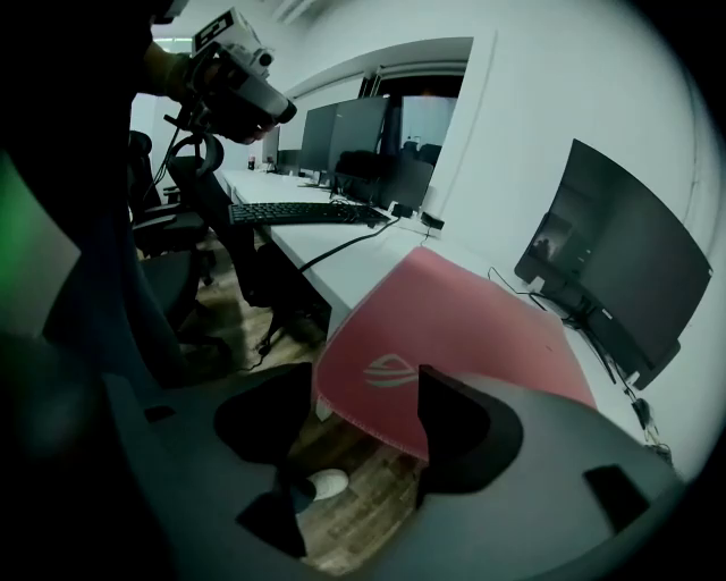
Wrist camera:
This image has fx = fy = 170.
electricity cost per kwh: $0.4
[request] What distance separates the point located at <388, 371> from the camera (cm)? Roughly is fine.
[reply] 13 centimetres.
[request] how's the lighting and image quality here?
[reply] it's a bit dim and soft, with dark corners and strong fisheye distortion.
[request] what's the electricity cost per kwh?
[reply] it's $0.4 per kwh.
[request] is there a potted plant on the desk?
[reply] no, not that i can see
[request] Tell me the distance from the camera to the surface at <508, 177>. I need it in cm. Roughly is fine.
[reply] 47 centimetres.
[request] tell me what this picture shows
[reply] a fisheye view of an office with monitors and a keyboard on white desks, a reddish mat hanging over a desk edge, and someone holding a device at the upper left.
